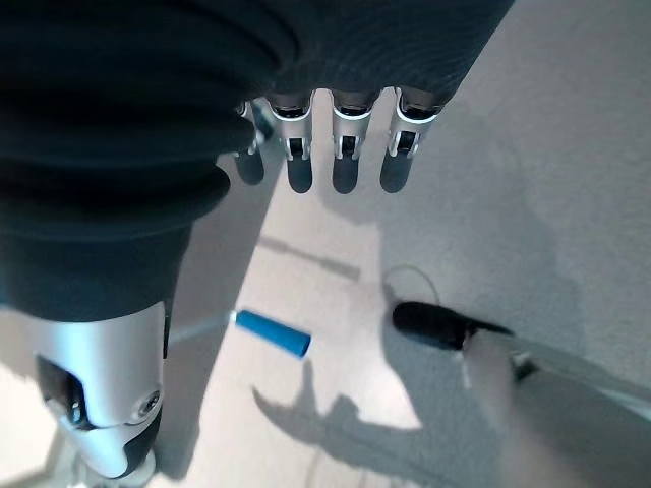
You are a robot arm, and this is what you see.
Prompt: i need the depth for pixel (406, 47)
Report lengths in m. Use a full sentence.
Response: Looking through the camera, pixel (406, 47) is about 0.073 m away.

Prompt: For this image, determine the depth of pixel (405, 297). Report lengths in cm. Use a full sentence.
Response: Measured from the camera, pixel (405, 297) is 57.6 cm away.

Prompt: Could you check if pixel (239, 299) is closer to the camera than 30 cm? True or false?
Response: false

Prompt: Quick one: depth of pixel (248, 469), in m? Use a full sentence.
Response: From where the picture was taken, pixel (248, 469) is about 0.603 m away.

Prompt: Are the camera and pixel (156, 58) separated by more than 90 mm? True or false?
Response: false

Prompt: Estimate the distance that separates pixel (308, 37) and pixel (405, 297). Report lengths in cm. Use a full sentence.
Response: The straight-line distance between pixel (308, 37) and pixel (405, 297) is 55.1 cm.

